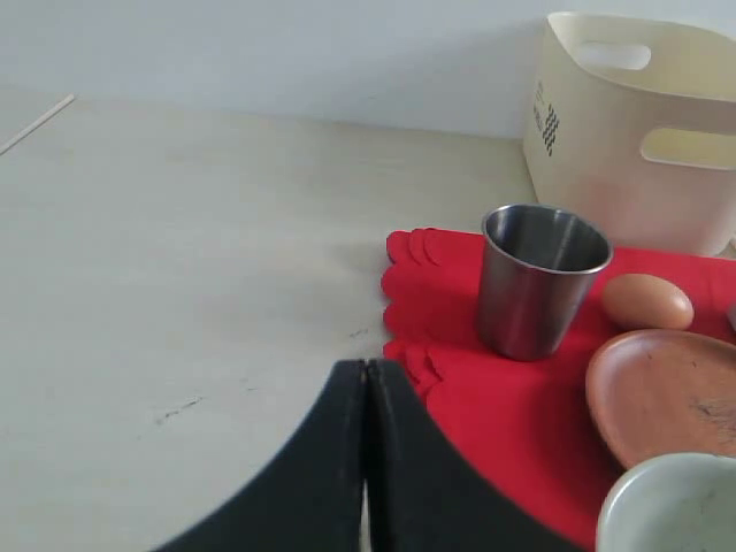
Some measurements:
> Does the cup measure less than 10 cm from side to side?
Yes
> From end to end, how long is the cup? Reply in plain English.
It's about 10 cm long.
